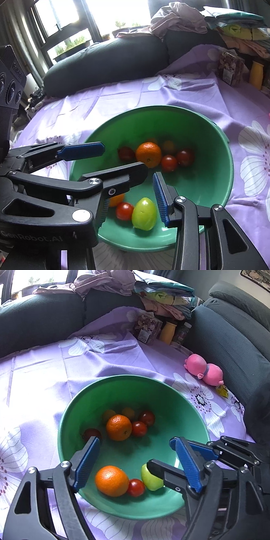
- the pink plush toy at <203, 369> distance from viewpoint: 424 millimetres
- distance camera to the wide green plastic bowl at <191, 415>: 196 millimetres
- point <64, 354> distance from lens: 309 millimetres
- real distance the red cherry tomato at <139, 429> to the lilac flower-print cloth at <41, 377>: 257 millimetres
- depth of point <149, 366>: 359 millimetres
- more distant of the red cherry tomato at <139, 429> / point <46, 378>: point <46, 378>
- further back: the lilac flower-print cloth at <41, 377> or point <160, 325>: point <160, 325>
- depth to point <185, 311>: 521 millimetres
